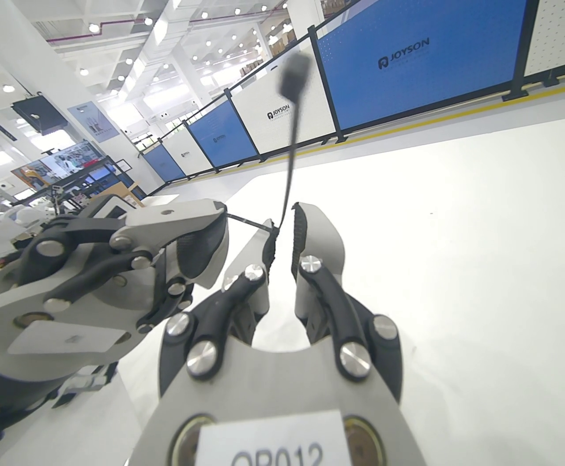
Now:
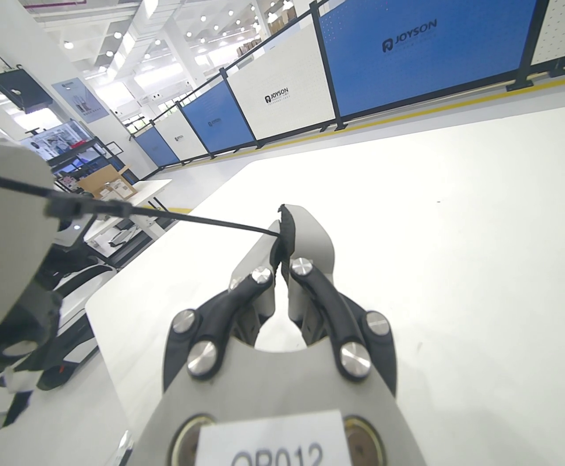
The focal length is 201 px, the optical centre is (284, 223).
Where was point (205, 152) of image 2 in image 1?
[210, 166]
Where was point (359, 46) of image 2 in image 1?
[356, 64]
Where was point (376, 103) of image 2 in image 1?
[375, 116]
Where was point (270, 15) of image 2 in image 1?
[271, 37]
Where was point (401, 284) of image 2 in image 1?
[402, 290]
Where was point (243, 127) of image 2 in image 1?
[247, 142]
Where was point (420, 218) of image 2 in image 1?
[418, 227]
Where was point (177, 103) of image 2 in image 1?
[184, 122]
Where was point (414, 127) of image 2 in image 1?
[413, 138]
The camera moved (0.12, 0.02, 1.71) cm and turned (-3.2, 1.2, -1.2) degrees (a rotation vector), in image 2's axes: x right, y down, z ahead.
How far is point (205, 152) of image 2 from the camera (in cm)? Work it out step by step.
Same point in image 1: (210, 166)
Lens distortion: small
With the camera's turn undone = (210, 166) rotated by (3.2, -1.2, 1.2) degrees = (205, 152)
Parallax in x = 205 - 205 = 0 px, too small to triangulate
Depth by eye ≈ 360.5 cm
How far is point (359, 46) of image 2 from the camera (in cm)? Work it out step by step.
Same point in image 1: (356, 64)
Lens distortion: small
With the camera's turn undone = (356, 64) rotated by (3.2, -1.2, 1.2) degrees = (358, 48)
Parallax in y = 48 - 46 = 2 px, too small to triangulate
Depth by eye ≈ 174.9 cm
